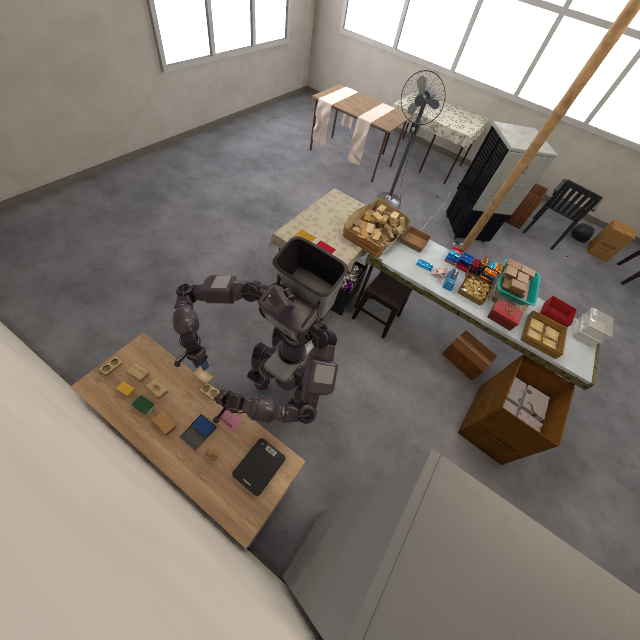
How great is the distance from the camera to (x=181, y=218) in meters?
3.684

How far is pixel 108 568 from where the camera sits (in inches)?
7.89

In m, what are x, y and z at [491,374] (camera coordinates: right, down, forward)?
(1.657, 0.527, 3.082)

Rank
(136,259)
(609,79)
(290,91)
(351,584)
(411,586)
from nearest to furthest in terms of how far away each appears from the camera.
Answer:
(411,586) < (351,584) < (136,259) < (609,79) < (290,91)

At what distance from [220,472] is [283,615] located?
977 mm

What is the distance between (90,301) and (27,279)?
63.5 cm

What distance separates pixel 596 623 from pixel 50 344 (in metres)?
3.400

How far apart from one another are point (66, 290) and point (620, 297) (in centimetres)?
623.9

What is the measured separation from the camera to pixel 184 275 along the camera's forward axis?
10.549 feet

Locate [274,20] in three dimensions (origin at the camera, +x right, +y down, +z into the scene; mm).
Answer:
(-687, -4522, 4816)

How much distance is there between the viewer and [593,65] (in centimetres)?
209.9

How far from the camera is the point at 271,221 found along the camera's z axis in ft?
12.760

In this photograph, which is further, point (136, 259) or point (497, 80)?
point (497, 80)

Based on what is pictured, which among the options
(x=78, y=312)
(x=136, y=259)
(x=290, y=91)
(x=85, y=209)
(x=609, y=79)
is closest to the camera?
(x=78, y=312)

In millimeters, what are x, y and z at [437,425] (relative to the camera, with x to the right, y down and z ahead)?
(995, 893, 2701)

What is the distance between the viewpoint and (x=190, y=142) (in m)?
4.622

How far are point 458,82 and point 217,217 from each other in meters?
4.247

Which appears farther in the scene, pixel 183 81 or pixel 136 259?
pixel 183 81

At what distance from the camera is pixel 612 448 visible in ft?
9.258

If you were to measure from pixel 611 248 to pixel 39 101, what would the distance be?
271.86 inches

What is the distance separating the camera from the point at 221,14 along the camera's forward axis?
4.114 meters

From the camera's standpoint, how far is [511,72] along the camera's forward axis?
445.7 cm

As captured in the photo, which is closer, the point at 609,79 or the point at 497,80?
the point at 609,79
